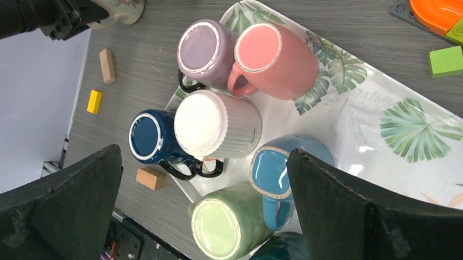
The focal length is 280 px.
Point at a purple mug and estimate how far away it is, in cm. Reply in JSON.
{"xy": [206, 50], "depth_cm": 37.1}
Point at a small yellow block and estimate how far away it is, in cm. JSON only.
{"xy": [94, 101], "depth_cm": 63.7}
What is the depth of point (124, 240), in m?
0.547
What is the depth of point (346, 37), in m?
0.361
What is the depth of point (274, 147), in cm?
28.9
